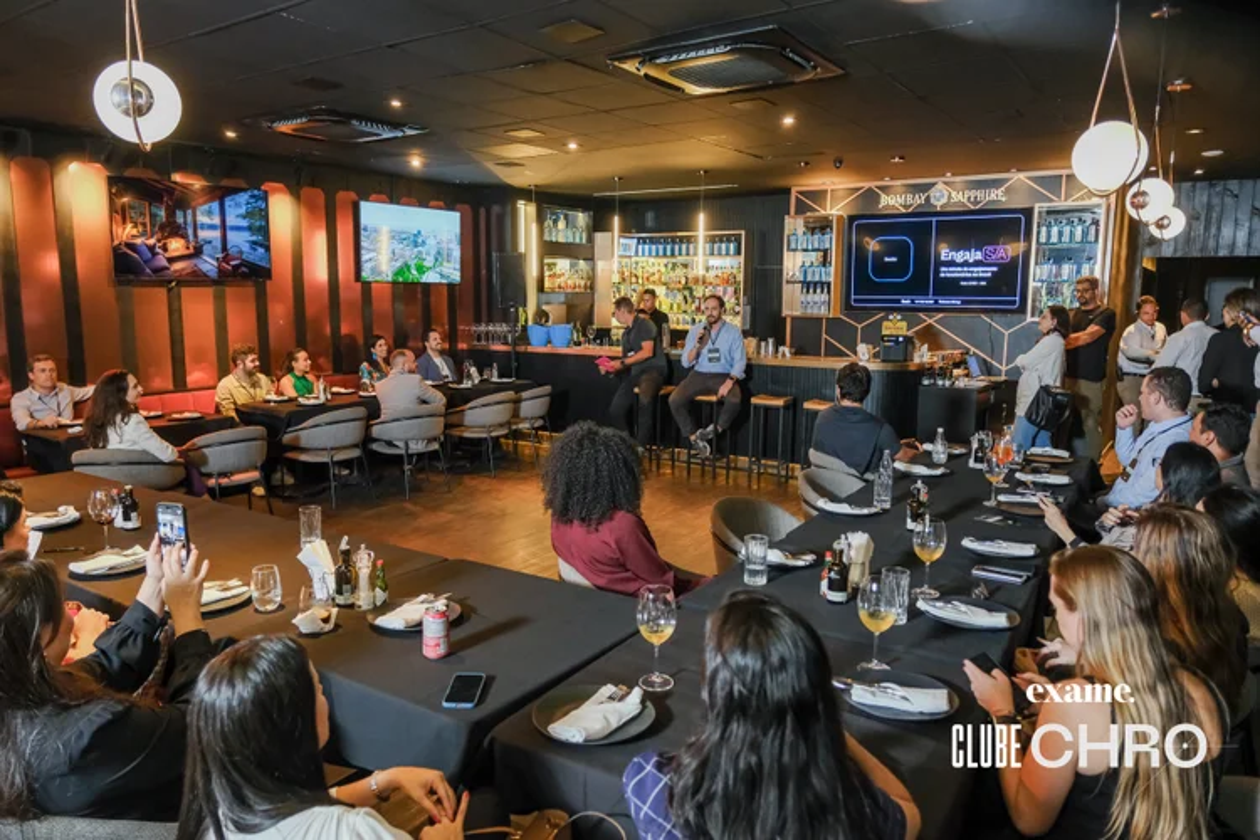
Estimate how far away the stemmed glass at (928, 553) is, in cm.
263.7
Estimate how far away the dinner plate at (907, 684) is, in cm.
195.4
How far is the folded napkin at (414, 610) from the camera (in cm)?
239.8
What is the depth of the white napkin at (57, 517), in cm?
348.2
